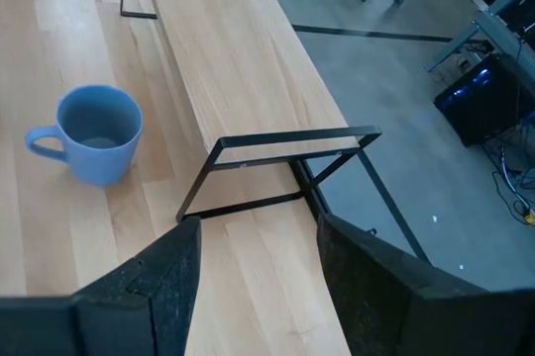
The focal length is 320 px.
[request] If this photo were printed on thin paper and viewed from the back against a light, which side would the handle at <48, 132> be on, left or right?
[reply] right
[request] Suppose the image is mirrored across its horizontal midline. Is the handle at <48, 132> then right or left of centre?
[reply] left
